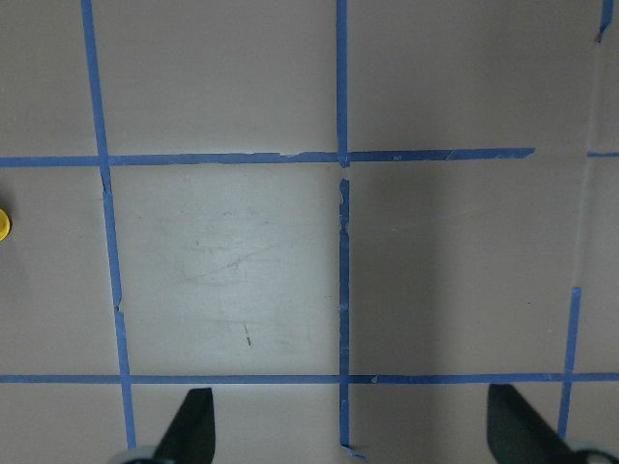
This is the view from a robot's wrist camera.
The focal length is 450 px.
how far is the surface at [555, 166] from the surface at [244, 268] in real life
13.0 in
what's the real distance the surface at [474, 449] to the surface at [551, 410]
3.8 in
Say the depth of the surface at [551, 410].
19.4 in
For this image, determine the depth of the surface at [474, 449].
19.9 in
Estimate the distance from the camera to the surface at [532, 394].
19.3 in
Where along the depth axis is the surface at [375, 72], counting from the camera?
16.9 in
